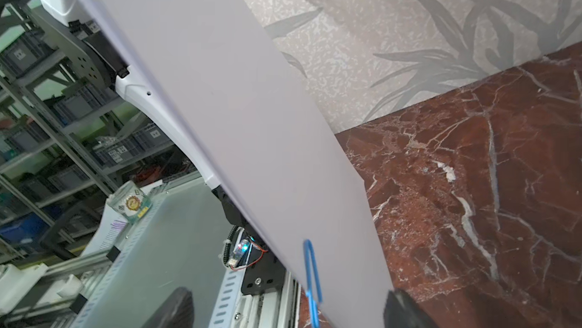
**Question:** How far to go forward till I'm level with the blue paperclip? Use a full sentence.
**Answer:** Projected onto the approach axis, the distance from the fingertips to the blue paperclip comes to 3.7 cm.

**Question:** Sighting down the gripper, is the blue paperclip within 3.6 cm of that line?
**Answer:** Yes

